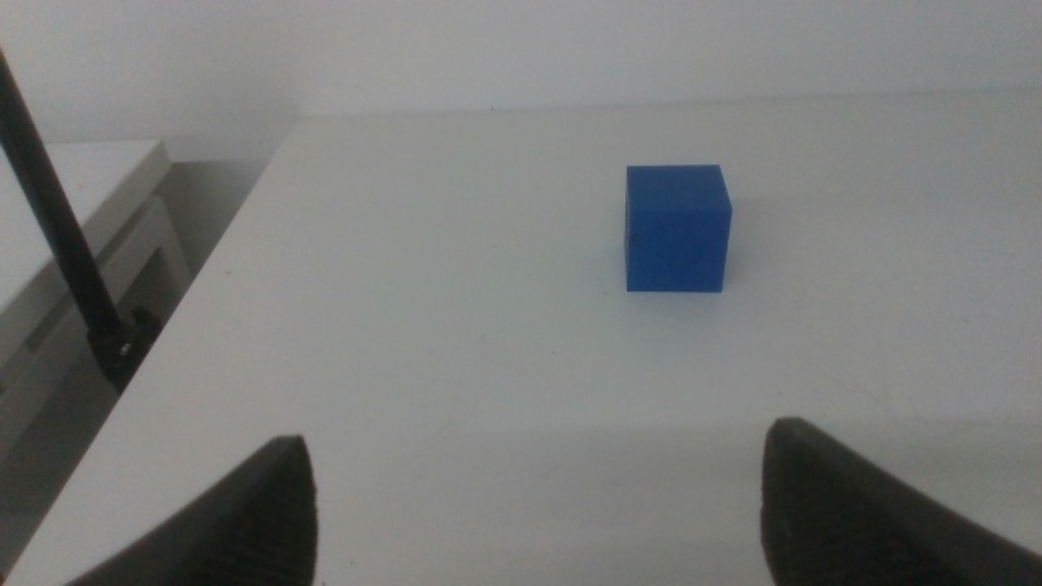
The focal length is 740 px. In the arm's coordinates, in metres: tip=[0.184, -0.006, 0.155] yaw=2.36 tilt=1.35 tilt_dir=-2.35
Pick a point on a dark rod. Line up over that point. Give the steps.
Dark rod: pixel (23, 145)
Going straight down, the gripper lands: below the picture
Offset right in the picture: about -0.258 m
Offset up in the picture: about 0.277 m
Picture right, in the arm's axes = (cos(yaw), sin(yaw)) = (cos(2.36), sin(2.36)) = (-0.710, 0.704)
Picture up, in the arm's axes = (-sin(yaw), cos(yaw)) = (-0.704, -0.710)
Move = offset right * picture right + offset up * picture up = -0.258 * (-0.710, 0.704) + 0.277 * (-0.704, -0.710) = (-0.012, -0.378) m
Target = tip + move = (0.184, -0.006) + (-0.012, -0.378) = (0.172, -0.384) m
Distance to move = sqrt((-0.012)^2 + (-0.378)^2) = 0.378 m
Lined up to begin with (within 0.02 m)? 0.378 >= 0.02, so no
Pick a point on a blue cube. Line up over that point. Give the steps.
Blue cube: pixel (678, 202)
Going straight down, the gripper lands: below the picture
Offset right in the picture: about 0.072 m
Offset up in the picture: about 0.236 m
Picture right, in the arm's axes = (cos(yaw), sin(yaw)) = (cos(2.36), sin(2.36)) = (-0.710, 0.704)
Picture up, in the arm's axes = (-sin(yaw), cos(yaw)) = (-0.704, -0.710)
Move = offset right * picture right + offset up * picture up = 0.072 * (-0.710, 0.704) + 0.236 * (-0.704, -0.710) = (-0.217, -0.117) m
Target = tip + move = (0.184, -0.006) + (-0.217, -0.117) = (-0.033, -0.123) m
Distance to move = sqrt((-0.217)^2 + (-0.117)^2) = 0.247 m
Lined up to begin with (within 0.02 m)? 0.247 >= 0.02, so no
